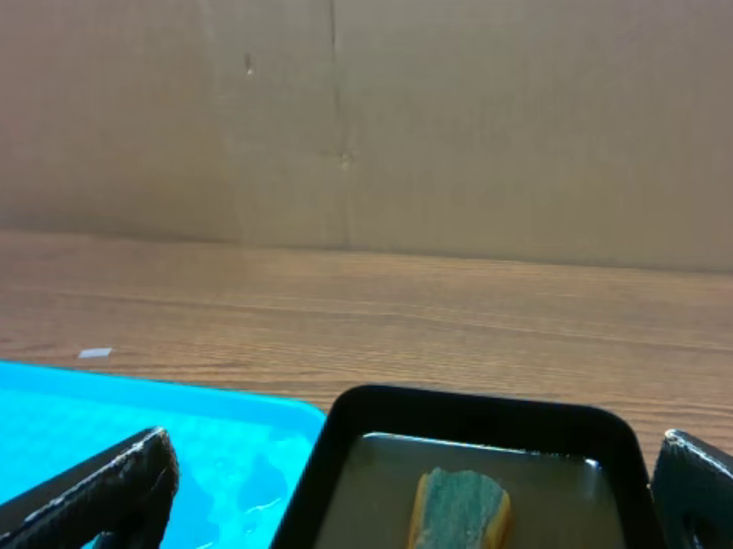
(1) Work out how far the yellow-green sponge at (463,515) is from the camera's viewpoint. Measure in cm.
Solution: ~26.4 centimeters.
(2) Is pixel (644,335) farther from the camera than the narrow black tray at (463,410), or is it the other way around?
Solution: Pixel (644,335).
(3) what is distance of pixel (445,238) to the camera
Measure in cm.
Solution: ~62.1 centimeters.
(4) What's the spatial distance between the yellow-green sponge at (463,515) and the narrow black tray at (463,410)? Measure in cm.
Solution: ~7.6 centimeters.
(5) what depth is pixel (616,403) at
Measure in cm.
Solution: ~37.0 centimeters.
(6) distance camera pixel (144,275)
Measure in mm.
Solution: ~616 millimeters.
